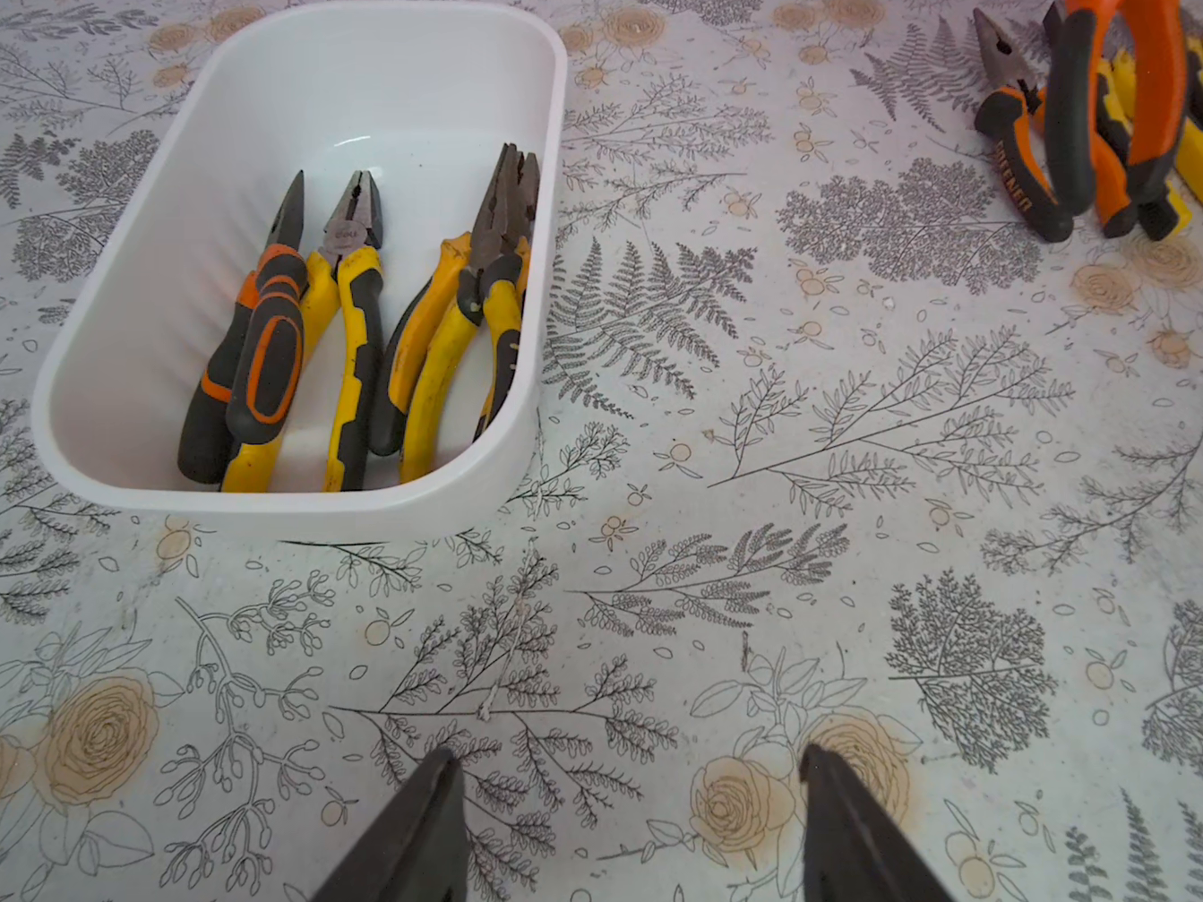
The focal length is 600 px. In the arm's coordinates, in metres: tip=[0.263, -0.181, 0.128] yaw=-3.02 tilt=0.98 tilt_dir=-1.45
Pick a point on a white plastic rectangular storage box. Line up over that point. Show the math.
White plastic rectangular storage box: pixel (399, 90)
Spot straight below the gripper: (652, 779)
Offset right in the picture ≈ -0.125 m
Offset up in the picture ≈ 0.287 m
Picture right, in the arm's axes = (cos(yaw), sin(yaw)) = (cos(-3.02), sin(-3.02)) = (-0.993, -0.121)
Picture up, in the arm's axes = (-sin(yaw), cos(yaw)) = (0.121, -0.993)
Move = offset right × picture right + offset up × picture up = -0.125 × (-0.993, -0.121) + 0.287 × (0.121, -0.993) = (0.159, -0.270) m
Goal = tip + move = (0.263, -0.181) + (0.159, -0.270) = (0.422, -0.451) m
Distance to move = √(0.159² + (-0.270)²) = 0.313 m
Lined up before moving (within 0.02 m)? 0.313 ≥ 0.02, so no
